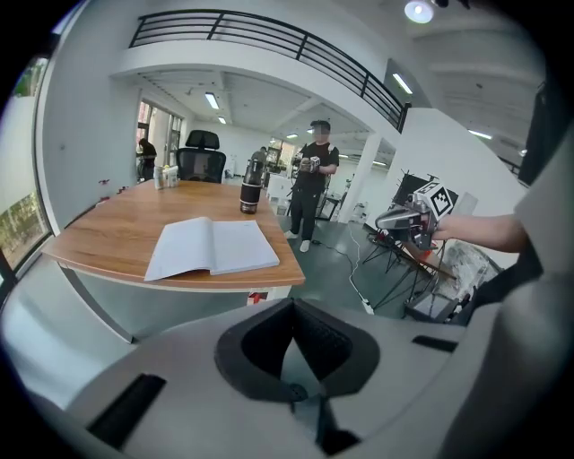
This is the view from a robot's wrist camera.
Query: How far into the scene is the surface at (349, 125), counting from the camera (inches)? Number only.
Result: 118.9
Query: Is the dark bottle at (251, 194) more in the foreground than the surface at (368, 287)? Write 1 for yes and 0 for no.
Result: 1
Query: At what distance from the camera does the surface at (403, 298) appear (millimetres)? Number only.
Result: 1391
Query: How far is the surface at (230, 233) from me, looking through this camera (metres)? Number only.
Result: 0.447
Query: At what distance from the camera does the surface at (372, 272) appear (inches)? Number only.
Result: 71.0
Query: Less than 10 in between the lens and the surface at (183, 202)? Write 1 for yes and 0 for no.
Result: 0
